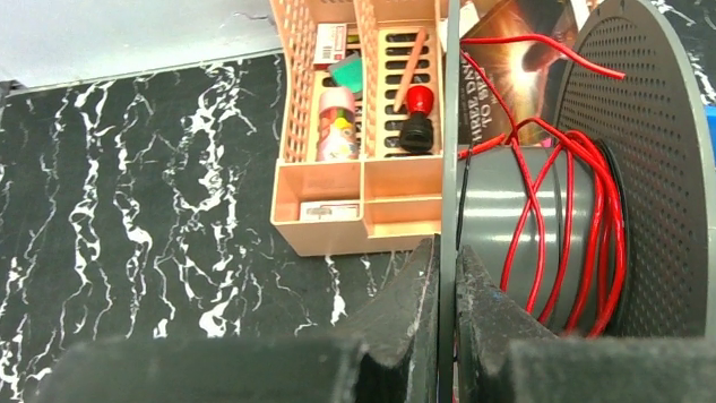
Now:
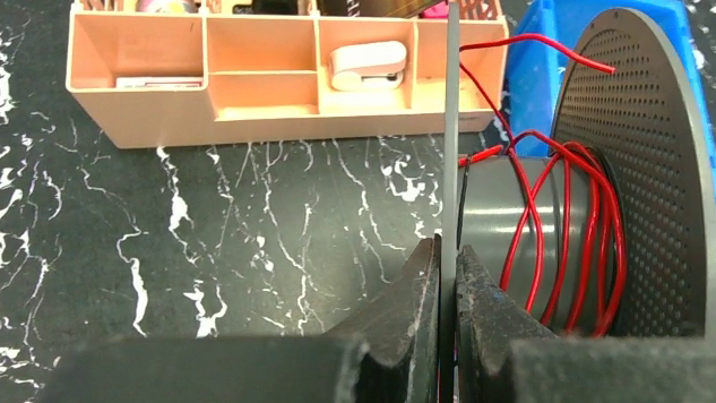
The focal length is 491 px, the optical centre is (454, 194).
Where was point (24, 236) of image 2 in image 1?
[237, 322]
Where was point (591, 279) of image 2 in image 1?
moved
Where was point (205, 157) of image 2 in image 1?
[359, 263]
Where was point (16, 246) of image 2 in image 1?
[232, 329]
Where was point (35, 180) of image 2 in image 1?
[246, 280]
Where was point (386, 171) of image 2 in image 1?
hidden
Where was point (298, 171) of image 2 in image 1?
hidden
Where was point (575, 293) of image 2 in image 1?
moved
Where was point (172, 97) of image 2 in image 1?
[338, 225]
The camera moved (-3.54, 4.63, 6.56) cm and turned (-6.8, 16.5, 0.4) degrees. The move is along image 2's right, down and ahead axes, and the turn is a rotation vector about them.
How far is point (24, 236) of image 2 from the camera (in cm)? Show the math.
Match in image 1: (237, 322)
Lens distortion: too large to triangulate
Depth ≈ 35.5 cm
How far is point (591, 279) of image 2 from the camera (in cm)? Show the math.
Match in image 1: it moved, so can't triangulate
Depth ≈ 16.9 cm
